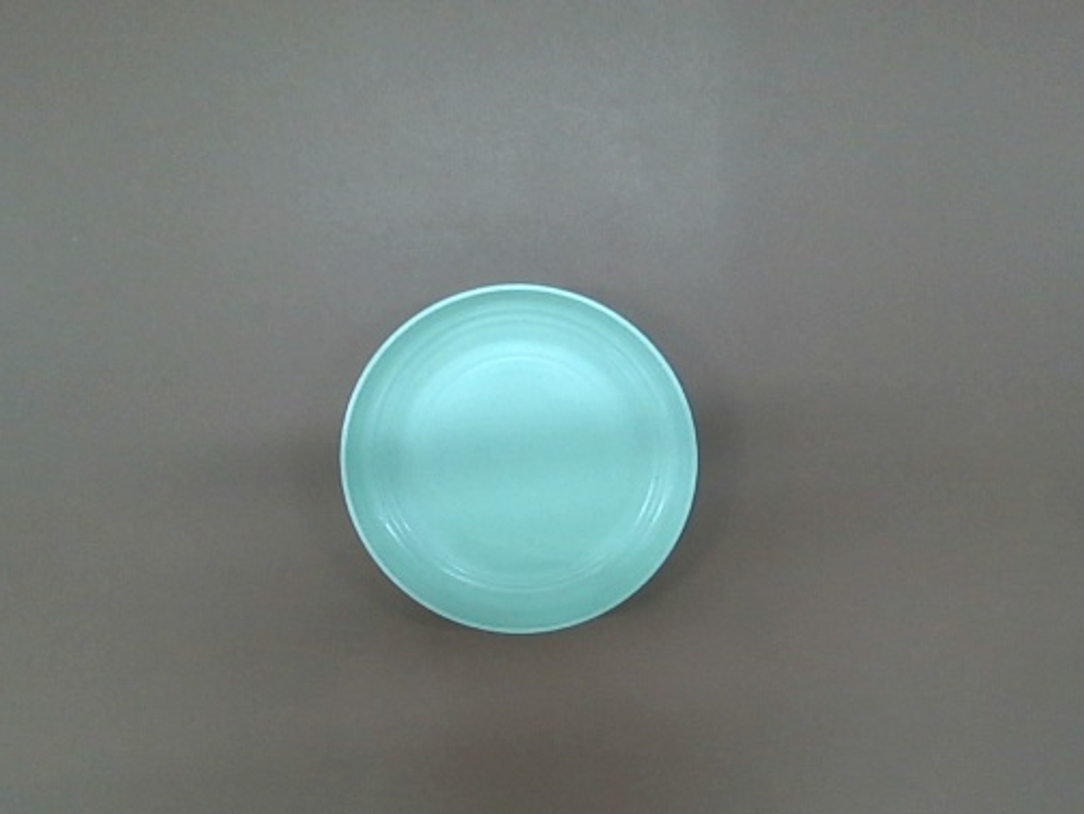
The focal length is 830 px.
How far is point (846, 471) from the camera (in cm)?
49.4
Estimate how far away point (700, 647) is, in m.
0.523
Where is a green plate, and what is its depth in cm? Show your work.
Location: (518, 441)
Endpoints: (394, 335), (643, 584)
Span in the image = sqrt((643 - 394)^2 + (584 - 335)^2) = 352 px
True span: about 19.7 cm
Depth = focal length * true span / span in the image = 830 * 19.7 / 352 = 46.5 cm
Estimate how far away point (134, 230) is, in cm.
44.6
